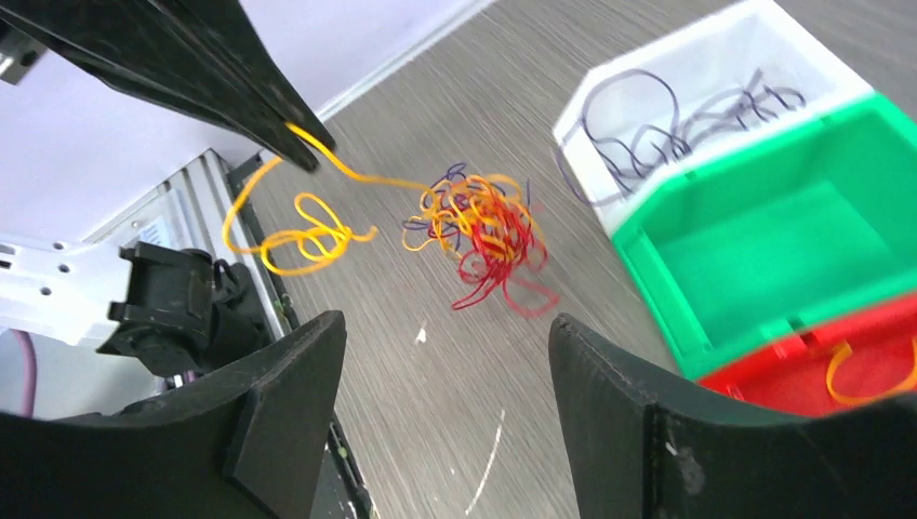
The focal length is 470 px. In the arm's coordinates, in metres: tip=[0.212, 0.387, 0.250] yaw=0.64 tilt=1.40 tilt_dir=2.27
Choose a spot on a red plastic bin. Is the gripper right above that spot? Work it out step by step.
Red plastic bin: pixel (887, 321)
Spot straight below the gripper: (544, 438)
Gap right in the picture: about 0.194 m
Gap up in the picture: about 0.036 m
Picture right, in the arm's axes = (cos(yaw), sin(yaw)) = (cos(0.64), sin(0.64)) = (0.802, 0.597)
Picture up, in the arm's axes = (-sin(yaw), cos(yaw)) = (-0.597, 0.802)
Move = gap right * picture right + gap up * picture up = 0.194 * (0.802, 0.597) + 0.036 * (-0.597, 0.802) = (0.134, 0.145) m
Goal = tip + move = (0.212, 0.387) + (0.134, 0.145) = (0.346, 0.532) m
Distance to move = sqrt(0.134^2 + 0.145^2) = 0.197 m
Lined up (within 0.02 m)? 0.197 >= 0.02, so no
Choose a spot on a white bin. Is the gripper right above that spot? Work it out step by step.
White bin: pixel (746, 49)
Spot straight below the gripper: (544, 438)
Gap right in the picture: about 0.200 m
Gap up in the picture: about 0.280 m
Picture right, in the arm's axes = (cos(yaw), sin(yaw)) = (cos(0.64), sin(0.64)) = (0.802, 0.597)
Picture up, in the arm's axes = (-sin(yaw), cos(yaw)) = (-0.597, 0.802)
Move = gap right * picture right + gap up * picture up = 0.200 * (0.802, 0.597) + 0.280 * (-0.597, 0.802) = (-0.007, 0.344) m
Goal = tip + move = (0.212, 0.387) + (-0.007, 0.344) = (0.205, 0.731) m
Distance to move = sqrt((-0.007)^2 + 0.344^2) = 0.344 m
Lined up (within 0.02 m)? 0.344 >= 0.02, so no
